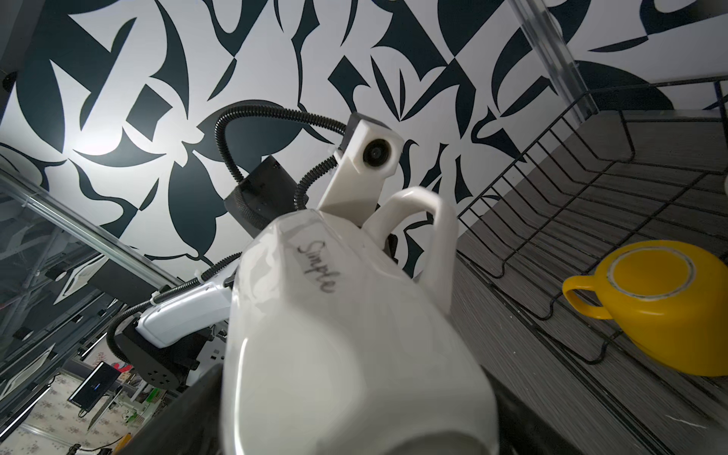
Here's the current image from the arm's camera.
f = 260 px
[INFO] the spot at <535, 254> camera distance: 0.437m
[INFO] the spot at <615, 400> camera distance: 0.271m
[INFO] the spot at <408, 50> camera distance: 0.524m
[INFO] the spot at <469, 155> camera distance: 0.612m
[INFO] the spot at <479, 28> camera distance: 0.518m
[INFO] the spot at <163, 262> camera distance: 0.667m
